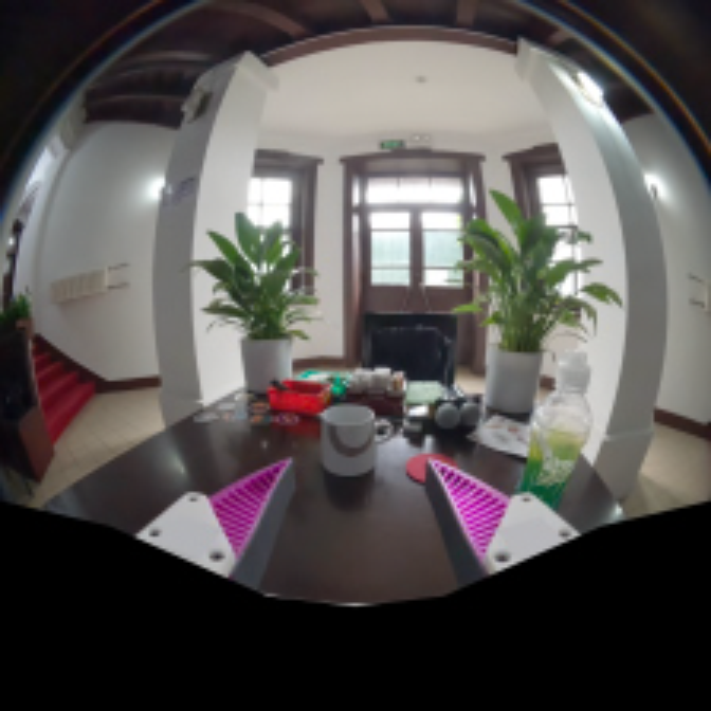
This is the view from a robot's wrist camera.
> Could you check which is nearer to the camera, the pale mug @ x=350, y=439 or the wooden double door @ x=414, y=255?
the pale mug
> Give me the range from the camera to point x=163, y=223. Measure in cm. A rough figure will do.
117 cm
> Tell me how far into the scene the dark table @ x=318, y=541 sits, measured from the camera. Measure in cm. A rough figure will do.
27 cm
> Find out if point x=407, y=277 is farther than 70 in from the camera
yes
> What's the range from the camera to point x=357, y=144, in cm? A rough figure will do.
306 cm
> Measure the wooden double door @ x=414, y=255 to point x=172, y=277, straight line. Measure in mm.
3113 mm
